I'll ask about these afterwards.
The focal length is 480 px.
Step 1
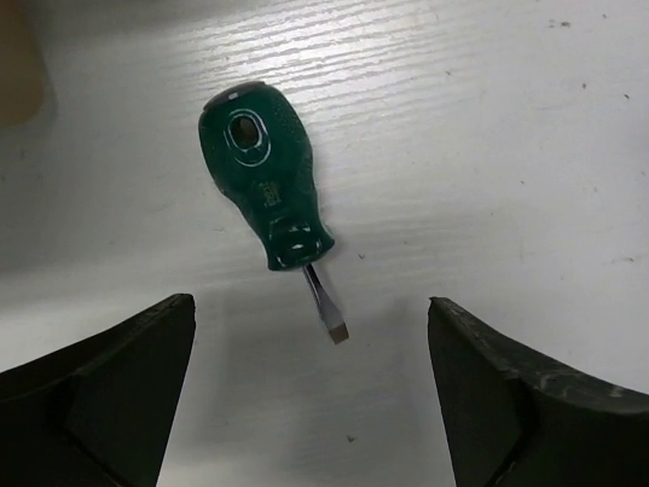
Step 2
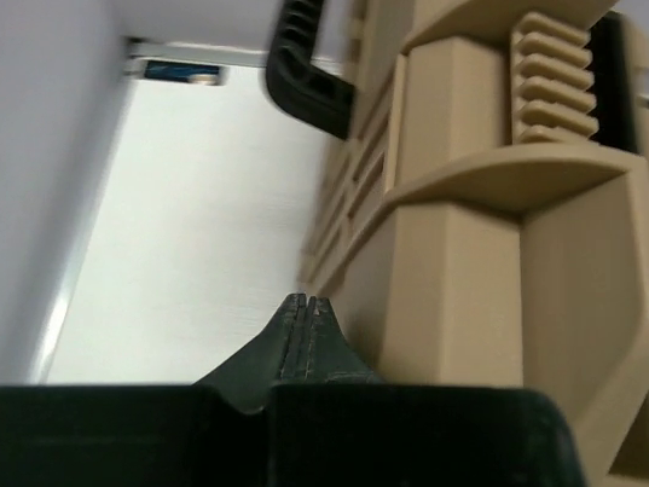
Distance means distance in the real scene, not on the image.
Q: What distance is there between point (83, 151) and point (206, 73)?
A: My estimate is 7.4 in.
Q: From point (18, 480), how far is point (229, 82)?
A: 25.6 in or so.
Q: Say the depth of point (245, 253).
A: Around 21.1 in.
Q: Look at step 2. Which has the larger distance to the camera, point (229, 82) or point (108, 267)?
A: Point (229, 82) lies farther out.
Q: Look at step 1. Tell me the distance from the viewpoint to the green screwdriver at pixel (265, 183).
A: 5.8 in or so.
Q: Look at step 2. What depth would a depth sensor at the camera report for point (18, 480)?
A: Estimated at 1.2 in.
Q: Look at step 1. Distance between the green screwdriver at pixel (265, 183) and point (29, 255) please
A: ~4.0 in
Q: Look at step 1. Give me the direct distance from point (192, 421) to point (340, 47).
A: It comes to 6.1 in.
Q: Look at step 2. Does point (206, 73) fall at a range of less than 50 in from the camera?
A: yes
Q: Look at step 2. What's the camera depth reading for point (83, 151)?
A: Roughly 22.7 in from the viewpoint.
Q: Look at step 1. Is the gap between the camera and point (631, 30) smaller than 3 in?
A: no
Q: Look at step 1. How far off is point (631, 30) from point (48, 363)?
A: I'd say 8.2 in.
